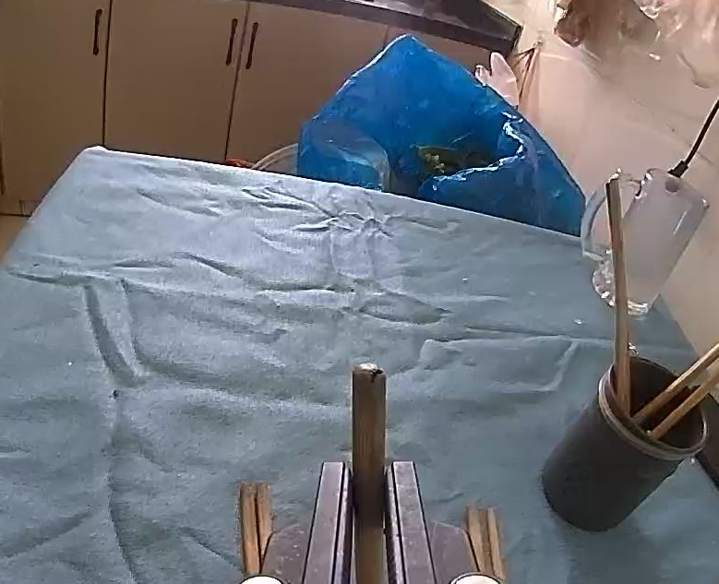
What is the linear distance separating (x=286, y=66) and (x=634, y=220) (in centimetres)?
112.0

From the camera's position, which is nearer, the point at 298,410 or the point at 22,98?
the point at 298,410

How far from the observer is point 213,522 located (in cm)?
29.2

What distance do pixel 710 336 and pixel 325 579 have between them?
768mm

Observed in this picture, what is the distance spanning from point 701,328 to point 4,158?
1816 mm

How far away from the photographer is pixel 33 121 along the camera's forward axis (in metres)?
1.413

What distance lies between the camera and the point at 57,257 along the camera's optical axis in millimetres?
429

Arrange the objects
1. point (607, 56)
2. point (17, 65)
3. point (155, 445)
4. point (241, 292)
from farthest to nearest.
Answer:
point (17, 65) → point (607, 56) → point (241, 292) → point (155, 445)

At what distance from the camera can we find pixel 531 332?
20.06 inches

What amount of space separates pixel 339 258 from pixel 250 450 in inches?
9.08

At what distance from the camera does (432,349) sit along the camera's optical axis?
458 millimetres

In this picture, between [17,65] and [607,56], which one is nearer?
[607,56]

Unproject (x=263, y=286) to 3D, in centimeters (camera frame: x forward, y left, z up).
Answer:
(46.7, 8.0, 0.5)

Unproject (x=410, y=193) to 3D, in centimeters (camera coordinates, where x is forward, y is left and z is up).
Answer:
(89.5, -8.0, 15.8)

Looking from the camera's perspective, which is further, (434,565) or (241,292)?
(241,292)

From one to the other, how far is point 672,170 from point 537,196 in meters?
0.217

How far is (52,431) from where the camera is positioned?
0.305 m

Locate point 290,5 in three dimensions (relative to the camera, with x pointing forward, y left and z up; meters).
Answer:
(1.319, 0.178, 0.739)

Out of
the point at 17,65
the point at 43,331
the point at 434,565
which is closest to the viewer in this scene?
the point at 434,565

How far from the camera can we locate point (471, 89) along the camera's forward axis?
86.2 cm

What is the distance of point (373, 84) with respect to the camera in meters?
0.802

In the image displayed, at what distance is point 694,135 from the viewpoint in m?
0.736

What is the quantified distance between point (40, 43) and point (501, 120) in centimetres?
124.2
